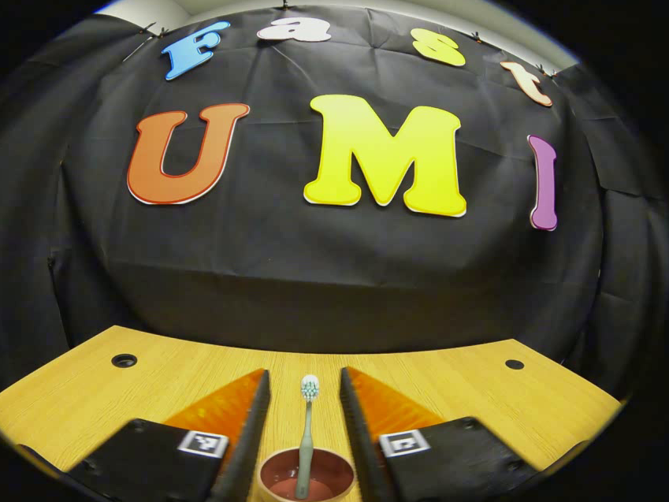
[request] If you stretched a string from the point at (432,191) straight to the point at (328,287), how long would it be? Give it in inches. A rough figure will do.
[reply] 12 inches.
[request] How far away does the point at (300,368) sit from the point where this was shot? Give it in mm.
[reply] 386 millimetres.
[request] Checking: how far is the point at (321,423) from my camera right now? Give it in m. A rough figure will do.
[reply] 0.25 metres.
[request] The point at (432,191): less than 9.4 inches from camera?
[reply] No.
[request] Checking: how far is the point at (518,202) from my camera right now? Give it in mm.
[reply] 486 millimetres.
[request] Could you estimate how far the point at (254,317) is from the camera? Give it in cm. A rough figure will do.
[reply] 43 centimetres.
